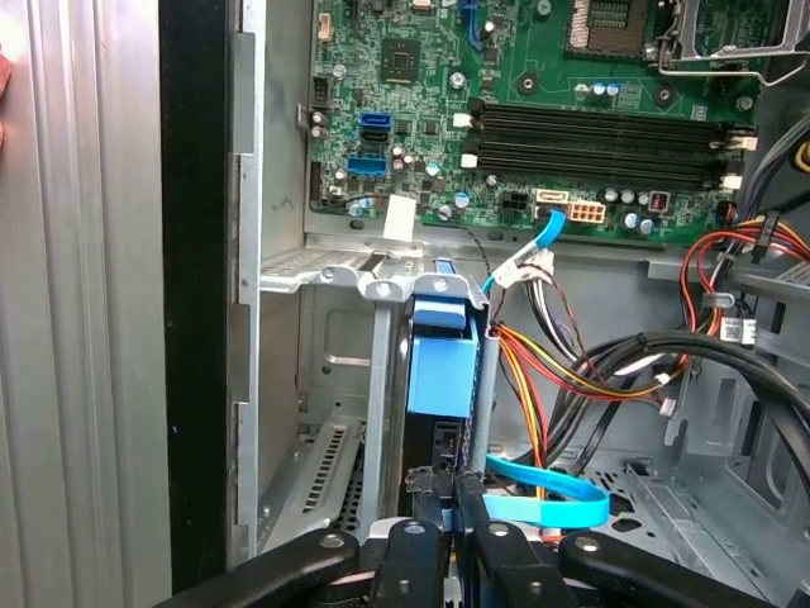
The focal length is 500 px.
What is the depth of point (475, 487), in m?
0.15
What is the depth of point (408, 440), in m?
0.17
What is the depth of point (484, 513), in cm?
12.3
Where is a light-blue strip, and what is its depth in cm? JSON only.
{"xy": [589, 512], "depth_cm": 17.5}
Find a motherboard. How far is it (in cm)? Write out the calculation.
Location: (499, 113)
Edges: (309, 122), (751, 122)
Size in pixels = 751 - 309 = 442 px
True size: about 24.7 cm
Distance = focal length * true size / size in pixels = 500 * 24.7 / 442 = 27.9 cm
